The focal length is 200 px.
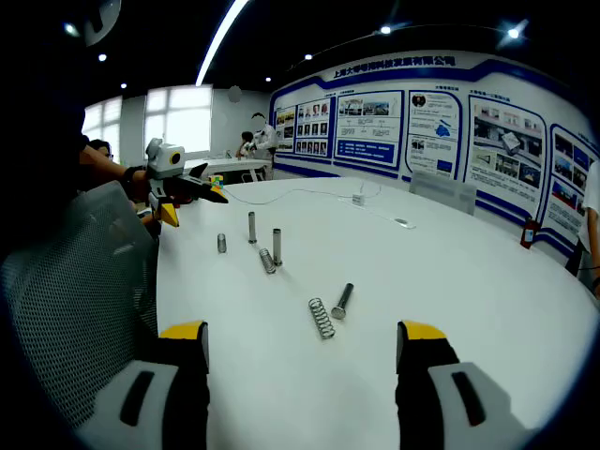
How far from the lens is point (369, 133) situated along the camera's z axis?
2314 mm

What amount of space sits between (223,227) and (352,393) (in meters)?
0.397

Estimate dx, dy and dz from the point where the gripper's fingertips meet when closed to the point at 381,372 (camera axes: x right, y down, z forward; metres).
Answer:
(0.068, 0.070, 0.013)

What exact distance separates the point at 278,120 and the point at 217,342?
15.895 ft

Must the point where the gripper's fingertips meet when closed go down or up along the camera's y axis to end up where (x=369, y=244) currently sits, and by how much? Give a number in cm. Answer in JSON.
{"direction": "up", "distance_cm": 3.6}

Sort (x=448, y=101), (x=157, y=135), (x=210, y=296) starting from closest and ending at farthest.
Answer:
1. (x=210, y=296)
2. (x=448, y=101)
3. (x=157, y=135)

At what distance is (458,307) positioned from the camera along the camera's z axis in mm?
207

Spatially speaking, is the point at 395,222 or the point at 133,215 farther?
the point at 395,222

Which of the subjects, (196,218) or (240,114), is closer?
(196,218)

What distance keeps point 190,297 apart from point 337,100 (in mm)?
3285

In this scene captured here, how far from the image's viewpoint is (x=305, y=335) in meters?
0.184

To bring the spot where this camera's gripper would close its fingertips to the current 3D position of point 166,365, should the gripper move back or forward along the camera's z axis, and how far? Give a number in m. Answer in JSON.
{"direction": "back", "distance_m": 0.069}

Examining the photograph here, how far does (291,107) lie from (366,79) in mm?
2020

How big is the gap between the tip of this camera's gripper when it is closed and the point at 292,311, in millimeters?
95

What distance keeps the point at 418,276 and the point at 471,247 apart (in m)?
0.280

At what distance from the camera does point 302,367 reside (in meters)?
0.148

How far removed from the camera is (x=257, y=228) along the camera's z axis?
425 millimetres

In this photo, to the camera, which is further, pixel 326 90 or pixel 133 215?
pixel 326 90

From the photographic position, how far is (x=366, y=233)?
43.0 centimetres

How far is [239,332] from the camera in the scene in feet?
0.586

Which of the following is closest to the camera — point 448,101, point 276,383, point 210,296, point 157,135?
point 276,383

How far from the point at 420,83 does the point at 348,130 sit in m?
1.326

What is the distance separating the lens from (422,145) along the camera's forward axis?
177.6 centimetres

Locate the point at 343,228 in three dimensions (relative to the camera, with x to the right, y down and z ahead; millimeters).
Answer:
(93, -7, 453)

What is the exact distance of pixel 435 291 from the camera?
24.5 cm

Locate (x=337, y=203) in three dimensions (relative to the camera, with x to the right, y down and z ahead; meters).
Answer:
(0.113, -0.090, 0.640)

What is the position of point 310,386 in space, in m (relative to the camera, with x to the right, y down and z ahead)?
(0.006, 0.132, 0.129)
